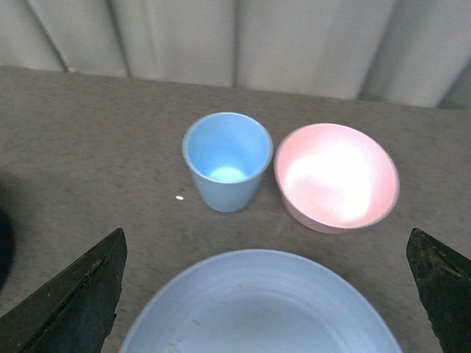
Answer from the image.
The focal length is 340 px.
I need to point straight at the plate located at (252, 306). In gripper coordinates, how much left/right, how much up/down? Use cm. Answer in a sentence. The alignment correction needed for the plate located at (252, 306) in the gripper's own frame is 1.0 cm to the right and 18.9 cm down.
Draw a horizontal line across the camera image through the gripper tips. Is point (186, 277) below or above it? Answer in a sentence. Point (186, 277) appears below the gripper tips in the camera image.
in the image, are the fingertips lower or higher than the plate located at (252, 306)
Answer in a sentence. The fingertips are higher in the image.
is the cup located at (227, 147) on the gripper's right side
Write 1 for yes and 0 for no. 0
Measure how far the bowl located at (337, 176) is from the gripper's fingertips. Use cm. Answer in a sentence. The bowl located at (337, 176) sits 30.1 cm from the gripper's fingertips.
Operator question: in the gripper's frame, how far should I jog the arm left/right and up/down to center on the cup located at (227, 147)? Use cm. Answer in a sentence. Aligning the claw with the cup located at (227, 147) in gripper coordinates takes 1.2 cm to the left and 9.5 cm down.
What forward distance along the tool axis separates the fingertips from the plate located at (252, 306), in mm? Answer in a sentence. The axial distance from the jaws to the plate located at (252, 306) is 118 mm.
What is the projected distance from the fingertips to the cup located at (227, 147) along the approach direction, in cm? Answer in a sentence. The gripper's remaining advance to be level with the cup located at (227, 147) is 23.5 cm.
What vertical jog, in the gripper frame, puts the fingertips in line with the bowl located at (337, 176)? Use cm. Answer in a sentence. The up/down move of the end effector in its own frame that lines it up with the bowl located at (337, 176) is 13.6 cm down.
